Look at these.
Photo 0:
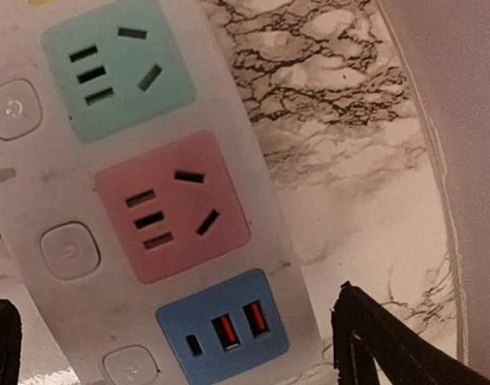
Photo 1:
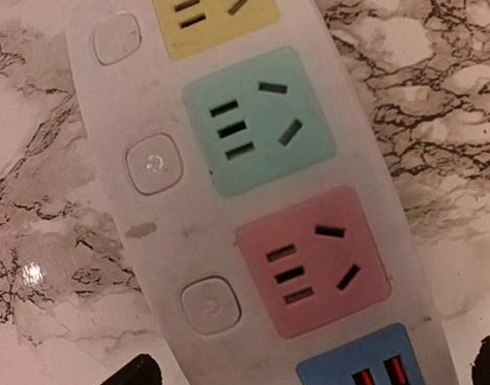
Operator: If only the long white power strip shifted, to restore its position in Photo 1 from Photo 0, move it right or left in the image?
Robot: right
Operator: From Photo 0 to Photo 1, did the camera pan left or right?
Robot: left
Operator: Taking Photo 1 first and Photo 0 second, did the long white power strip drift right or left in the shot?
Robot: left
